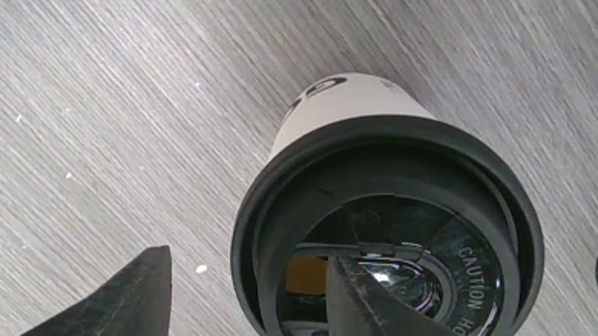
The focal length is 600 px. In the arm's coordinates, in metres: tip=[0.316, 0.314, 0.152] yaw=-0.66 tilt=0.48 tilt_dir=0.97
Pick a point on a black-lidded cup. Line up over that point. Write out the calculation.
Black-lidded cup: pixel (368, 180)
Going straight down, the gripper lands at: (249, 228)
Gap right in the picture ≈ 0.031 m
Gap up in the picture ≈ 0.019 m
Picture right, in the arm's axes = (cos(yaw), sin(yaw)) = (cos(-0.66), sin(-0.66)) = (0.790, -0.613)
Picture up, in the arm's axes = (-sin(yaw), cos(yaw)) = (0.613, 0.790)
Move = gap right * picture right + gap up * picture up = 0.031 * (0.790, -0.613) + 0.019 * (0.613, 0.790) = (0.036, -0.004) m
Target = tip + move = (0.316, 0.314) + (0.036, -0.004) = (0.352, 0.310) m
Length of the move = sqrt(0.036^2 + (-0.004)^2) = 0.036 m
Lined up to begin with (within 0.02 m)? 0.036 >= 0.02, so no
